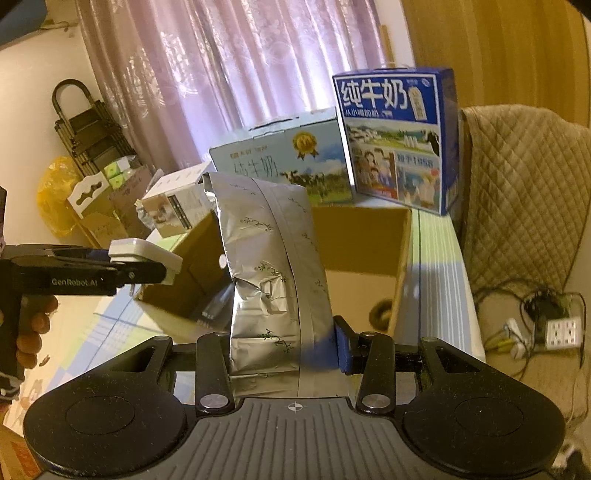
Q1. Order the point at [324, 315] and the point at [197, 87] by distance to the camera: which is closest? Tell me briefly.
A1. The point at [324, 315] is in front.

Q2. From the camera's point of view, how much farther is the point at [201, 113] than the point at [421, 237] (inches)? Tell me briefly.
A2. That's about 38.4 in.

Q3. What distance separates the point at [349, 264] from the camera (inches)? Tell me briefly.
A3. Approximately 17.1 in.

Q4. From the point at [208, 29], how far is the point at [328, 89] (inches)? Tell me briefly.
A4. Around 29.1 in, point to point.

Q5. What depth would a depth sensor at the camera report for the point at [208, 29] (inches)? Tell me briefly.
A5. 41.0 in.

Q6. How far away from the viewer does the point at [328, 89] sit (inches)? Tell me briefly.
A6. I'd estimate 48.0 in.

